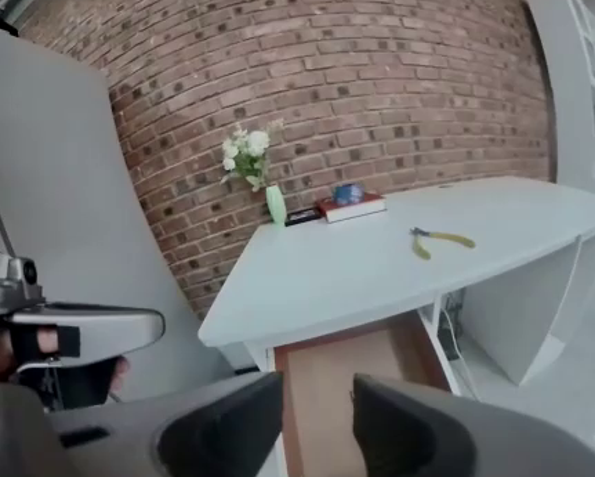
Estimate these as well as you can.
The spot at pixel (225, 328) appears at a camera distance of 9.1 inches.
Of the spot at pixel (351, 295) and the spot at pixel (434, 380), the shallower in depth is the spot at pixel (351, 295).
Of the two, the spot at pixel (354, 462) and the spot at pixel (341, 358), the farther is the spot at pixel (341, 358).
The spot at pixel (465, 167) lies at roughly 29.1 inches from the camera.
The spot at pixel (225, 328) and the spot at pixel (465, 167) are 41.3 inches apart.
